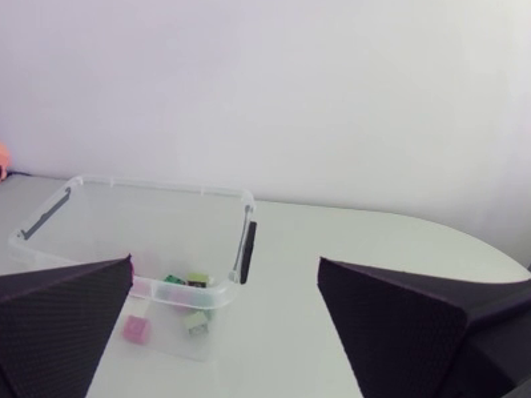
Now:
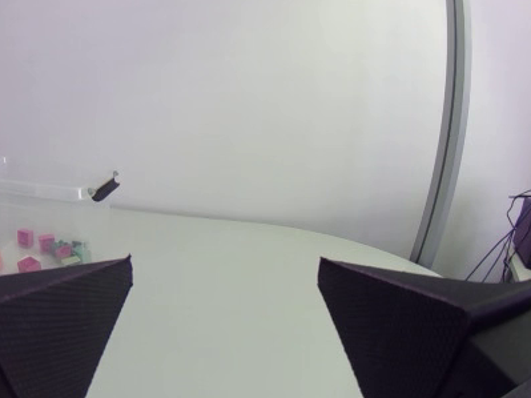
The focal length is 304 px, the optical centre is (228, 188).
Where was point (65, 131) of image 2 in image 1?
[151, 109]
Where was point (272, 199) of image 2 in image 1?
[405, 186]
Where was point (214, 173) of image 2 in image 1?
[344, 158]
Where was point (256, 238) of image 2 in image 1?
[392, 243]
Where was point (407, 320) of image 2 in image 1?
on the gripper
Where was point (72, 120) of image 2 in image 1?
[158, 96]
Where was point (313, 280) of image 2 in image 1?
hidden
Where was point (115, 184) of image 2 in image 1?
[252, 230]
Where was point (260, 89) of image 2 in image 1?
[401, 57]
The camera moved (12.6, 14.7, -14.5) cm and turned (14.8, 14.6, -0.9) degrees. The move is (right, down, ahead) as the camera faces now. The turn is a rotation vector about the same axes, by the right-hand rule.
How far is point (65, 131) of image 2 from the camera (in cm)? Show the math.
In image 1: (151, 109)
Lens distortion: too large to triangulate
Depth by eye ≈ 76.7 cm
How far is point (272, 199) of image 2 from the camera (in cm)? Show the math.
In image 1: (405, 186)
Lens distortion: too large to triangulate
Depth by eye ≈ 84.5 cm
